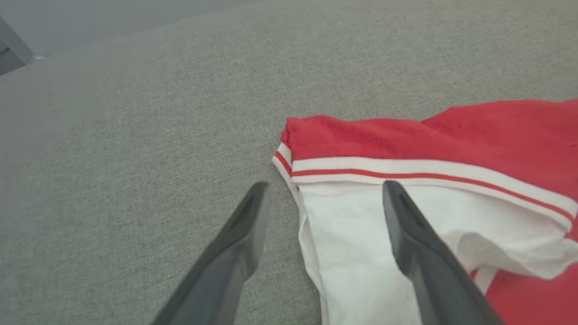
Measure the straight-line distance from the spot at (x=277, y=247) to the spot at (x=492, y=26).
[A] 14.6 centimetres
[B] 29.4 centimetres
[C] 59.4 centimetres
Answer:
[B] 29.4 centimetres
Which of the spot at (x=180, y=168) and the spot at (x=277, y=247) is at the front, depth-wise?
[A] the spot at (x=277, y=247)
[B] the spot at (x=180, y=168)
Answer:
[A] the spot at (x=277, y=247)
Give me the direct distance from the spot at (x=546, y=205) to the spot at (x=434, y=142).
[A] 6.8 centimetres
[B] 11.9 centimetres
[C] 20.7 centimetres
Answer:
[A] 6.8 centimetres
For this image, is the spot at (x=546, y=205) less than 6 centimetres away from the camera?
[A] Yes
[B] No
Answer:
[B] No
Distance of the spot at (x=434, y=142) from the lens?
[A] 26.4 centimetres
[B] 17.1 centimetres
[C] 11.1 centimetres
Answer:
[B] 17.1 centimetres
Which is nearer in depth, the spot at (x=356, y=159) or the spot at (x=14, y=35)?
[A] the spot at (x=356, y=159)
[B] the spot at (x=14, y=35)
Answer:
[A] the spot at (x=356, y=159)
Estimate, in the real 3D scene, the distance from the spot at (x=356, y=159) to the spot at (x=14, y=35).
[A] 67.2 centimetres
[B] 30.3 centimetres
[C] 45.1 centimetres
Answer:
[A] 67.2 centimetres
